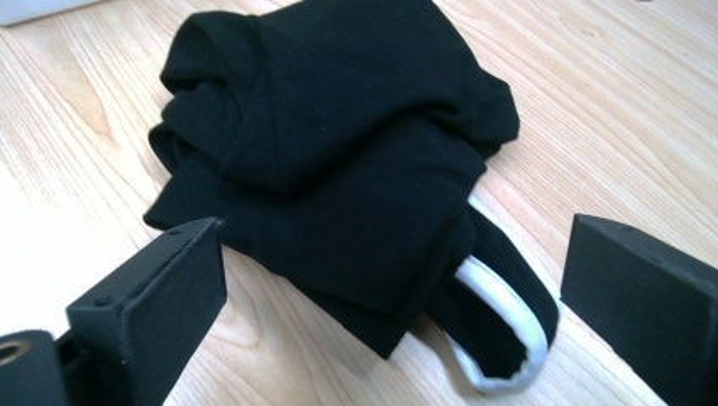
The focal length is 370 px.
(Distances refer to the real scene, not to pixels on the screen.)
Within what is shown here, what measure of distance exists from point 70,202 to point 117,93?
0.199ft

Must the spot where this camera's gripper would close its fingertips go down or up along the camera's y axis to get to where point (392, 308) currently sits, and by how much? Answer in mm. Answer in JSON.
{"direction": "down", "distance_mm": 27}

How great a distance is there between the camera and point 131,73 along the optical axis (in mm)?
187

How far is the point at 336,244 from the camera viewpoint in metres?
0.12

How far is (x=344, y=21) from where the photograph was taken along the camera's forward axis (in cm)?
16.9

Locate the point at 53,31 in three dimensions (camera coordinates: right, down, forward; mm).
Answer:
(-161, -91, 193)

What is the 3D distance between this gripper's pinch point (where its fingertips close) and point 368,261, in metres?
0.01

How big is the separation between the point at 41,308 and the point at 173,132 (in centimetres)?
8.0

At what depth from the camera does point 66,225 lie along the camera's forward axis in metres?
0.15

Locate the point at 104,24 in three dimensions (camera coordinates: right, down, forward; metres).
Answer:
(-0.139, -0.098, 0.200)

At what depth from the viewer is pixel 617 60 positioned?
10.13 inches

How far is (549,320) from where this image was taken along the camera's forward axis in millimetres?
138

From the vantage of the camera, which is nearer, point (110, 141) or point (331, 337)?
point (331, 337)

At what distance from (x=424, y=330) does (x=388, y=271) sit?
48 millimetres

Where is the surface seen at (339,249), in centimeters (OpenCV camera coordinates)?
(-0.6, 1.6, 12.2)

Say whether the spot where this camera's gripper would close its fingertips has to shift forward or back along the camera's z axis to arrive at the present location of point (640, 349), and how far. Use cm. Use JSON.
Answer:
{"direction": "back", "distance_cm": 4.2}

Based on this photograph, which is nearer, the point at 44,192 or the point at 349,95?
the point at 349,95

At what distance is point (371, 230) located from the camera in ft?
0.40

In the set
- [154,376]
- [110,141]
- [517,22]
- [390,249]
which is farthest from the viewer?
[517,22]

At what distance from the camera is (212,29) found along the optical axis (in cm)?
15.0

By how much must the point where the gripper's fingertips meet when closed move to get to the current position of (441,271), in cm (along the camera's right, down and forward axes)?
(1.8, 1.6, 0.9)

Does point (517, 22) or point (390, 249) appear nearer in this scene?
point (390, 249)

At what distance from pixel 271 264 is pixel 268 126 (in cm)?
4.9

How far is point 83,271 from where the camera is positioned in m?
0.14

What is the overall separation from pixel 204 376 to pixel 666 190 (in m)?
0.25

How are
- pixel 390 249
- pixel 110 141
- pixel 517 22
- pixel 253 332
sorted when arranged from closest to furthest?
pixel 390 249 < pixel 253 332 < pixel 110 141 < pixel 517 22

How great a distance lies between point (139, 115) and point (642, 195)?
0.27 metres
